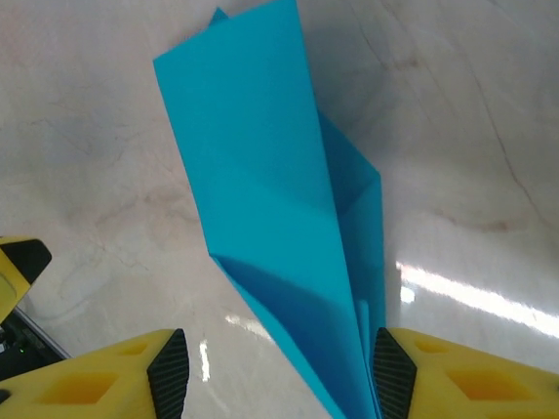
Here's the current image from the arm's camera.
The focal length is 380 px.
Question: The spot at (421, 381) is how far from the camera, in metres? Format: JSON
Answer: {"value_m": 0.066}

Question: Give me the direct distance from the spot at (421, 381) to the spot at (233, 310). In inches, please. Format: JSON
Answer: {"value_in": 5.6}

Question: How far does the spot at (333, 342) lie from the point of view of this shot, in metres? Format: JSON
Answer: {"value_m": 0.141}

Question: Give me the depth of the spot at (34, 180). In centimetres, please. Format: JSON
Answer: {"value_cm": 31.4}

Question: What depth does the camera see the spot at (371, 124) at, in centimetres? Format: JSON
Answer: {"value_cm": 12.7}

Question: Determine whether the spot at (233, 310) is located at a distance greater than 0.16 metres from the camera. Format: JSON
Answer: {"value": true}

